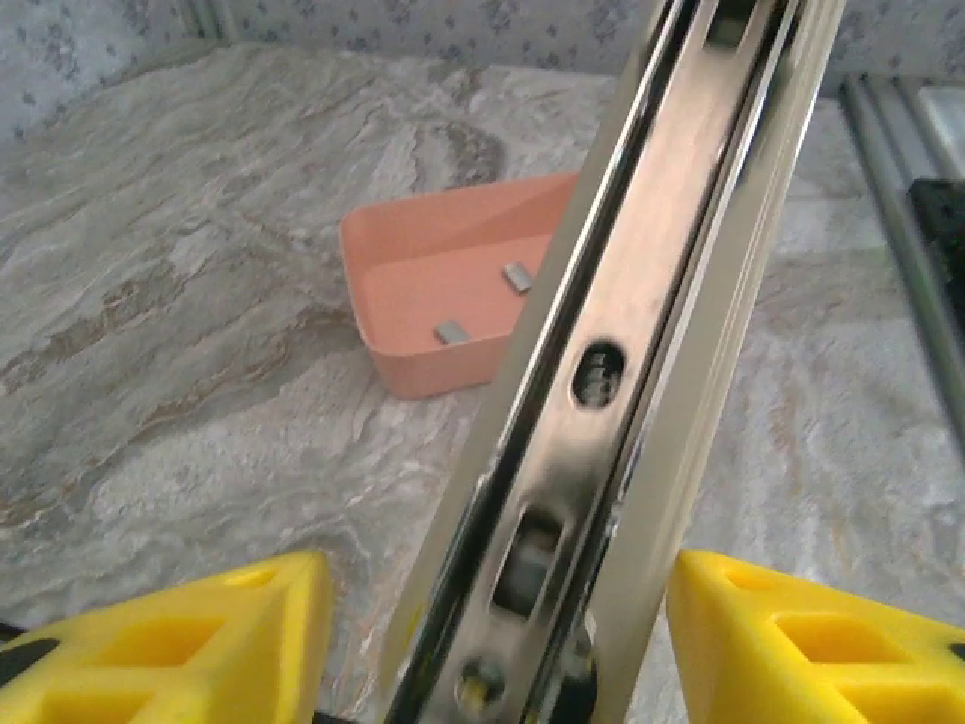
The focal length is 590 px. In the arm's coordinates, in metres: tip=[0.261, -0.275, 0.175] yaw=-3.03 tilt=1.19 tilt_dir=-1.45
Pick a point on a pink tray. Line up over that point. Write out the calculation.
Pink tray: pixel (427, 257)
Spot straight below the gripper: (498, 585)
Gap right in the picture ≈ -0.052 m
Gap up in the picture ≈ 0.284 m
Picture right, in the arm's axes = (cos(yaw), sin(yaw)) = (cos(-3.03), sin(-3.03)) = (-0.994, -0.111)
Picture up, in the arm's axes = (-sin(yaw), cos(yaw)) = (0.111, -0.994)
Move = gap right × picture right + gap up × picture up = -0.052 × (-0.994, -0.111) + 0.284 × (0.111, -0.994) = (0.083, -0.277) m
New position = tip + move = (0.261, -0.275) + (0.083, -0.277) = (0.344, -0.552) m
Distance to move = √(0.083² + (-0.277)²) = 0.289 m
Lined up before moving (within 0.02 m)? 0.289 ≥ 0.02, so no
